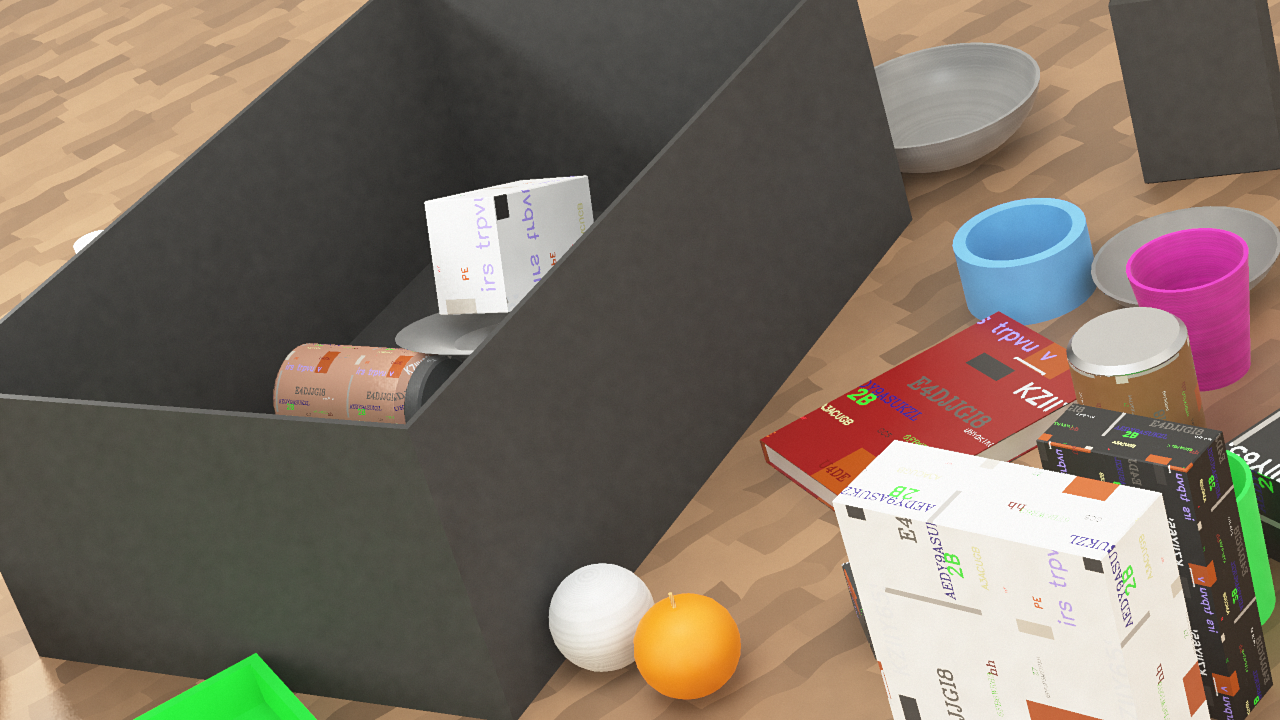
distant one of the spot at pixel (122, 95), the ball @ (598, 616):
The spot at pixel (122, 95)
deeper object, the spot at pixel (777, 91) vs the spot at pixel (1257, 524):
The spot at pixel (777, 91)
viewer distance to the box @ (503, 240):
7 ft
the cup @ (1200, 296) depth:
6 ft
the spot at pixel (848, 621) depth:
6 ft
